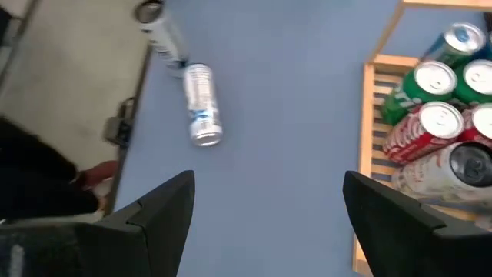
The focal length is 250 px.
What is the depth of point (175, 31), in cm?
44.7
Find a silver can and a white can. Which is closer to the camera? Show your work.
Silver can: pixel (157, 26), depth ≈ 41.2 cm
White can: pixel (448, 175), depth ≈ 29.2 cm
Compare the depths: 29.2 < 41.2
Closer: white can
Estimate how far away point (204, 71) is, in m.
0.489
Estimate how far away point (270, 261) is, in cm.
40.4
